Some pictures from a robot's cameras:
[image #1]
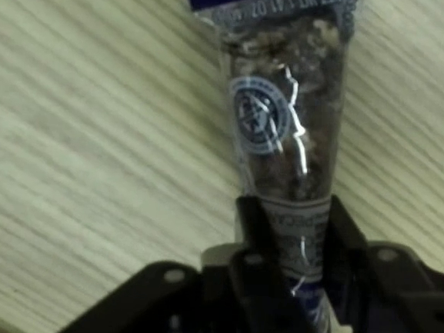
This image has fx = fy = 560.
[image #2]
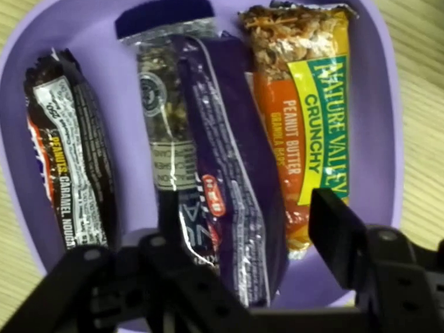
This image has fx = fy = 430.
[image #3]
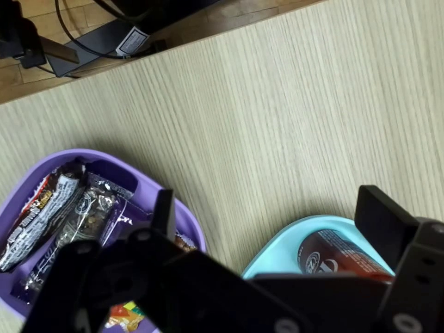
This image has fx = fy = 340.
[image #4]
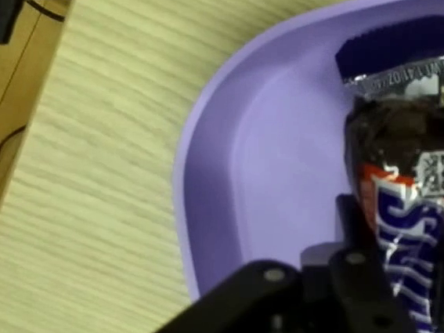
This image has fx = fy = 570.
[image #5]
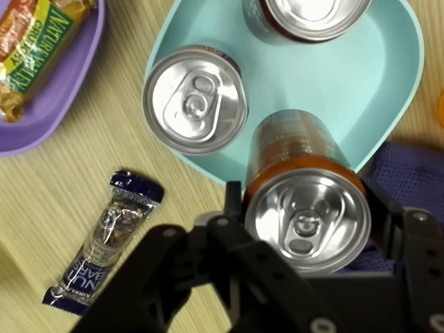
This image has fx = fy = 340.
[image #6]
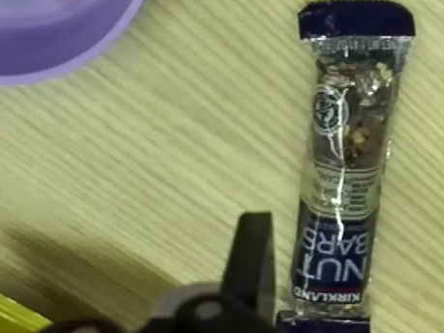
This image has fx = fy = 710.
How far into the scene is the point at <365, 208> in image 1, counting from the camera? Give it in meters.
About 0.185 m.
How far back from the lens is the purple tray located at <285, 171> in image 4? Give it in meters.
Approximately 0.213 m.
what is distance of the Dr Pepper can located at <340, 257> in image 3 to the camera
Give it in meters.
Roughly 0.283 m.
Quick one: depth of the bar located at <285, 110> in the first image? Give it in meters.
It's roughly 0.145 m from the lens.
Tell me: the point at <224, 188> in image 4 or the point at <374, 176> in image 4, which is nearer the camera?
The point at <374, 176> in image 4 sits closer.
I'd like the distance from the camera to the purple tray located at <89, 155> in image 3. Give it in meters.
0.295 m from the camera.
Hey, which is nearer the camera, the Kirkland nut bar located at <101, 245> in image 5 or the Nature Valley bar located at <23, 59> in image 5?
The Nature Valley bar is in front.
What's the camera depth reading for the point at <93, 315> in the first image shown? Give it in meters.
Approximately 0.105 m.
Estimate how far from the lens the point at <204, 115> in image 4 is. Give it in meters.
Its depth is about 0.185 m.
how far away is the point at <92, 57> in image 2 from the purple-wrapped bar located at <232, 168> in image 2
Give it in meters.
Estimated: 0.093 m.
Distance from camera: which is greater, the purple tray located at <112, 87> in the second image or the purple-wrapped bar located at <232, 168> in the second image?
The purple tray is deeper.
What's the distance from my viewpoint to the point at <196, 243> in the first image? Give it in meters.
Looks like 0.187 m.
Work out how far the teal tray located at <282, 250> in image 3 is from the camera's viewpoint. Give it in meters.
Maybe 0.346 m.
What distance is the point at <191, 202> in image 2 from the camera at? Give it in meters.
Its depth is about 0.207 m.
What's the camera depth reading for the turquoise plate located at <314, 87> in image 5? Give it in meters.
It's about 0.275 m away.
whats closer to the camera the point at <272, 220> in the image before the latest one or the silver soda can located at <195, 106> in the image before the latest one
The point at <272, 220> in the image before the latest one is closer.
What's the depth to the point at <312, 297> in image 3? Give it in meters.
Roughly 0.087 m from the viewpoint.
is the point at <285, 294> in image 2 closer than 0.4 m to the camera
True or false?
True
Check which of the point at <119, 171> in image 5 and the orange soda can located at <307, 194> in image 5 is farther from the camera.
It would be the point at <119, 171> in image 5.
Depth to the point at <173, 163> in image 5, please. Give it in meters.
Roughly 0.301 m.
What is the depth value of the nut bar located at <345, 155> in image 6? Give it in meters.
Estimated at 0.281 m.
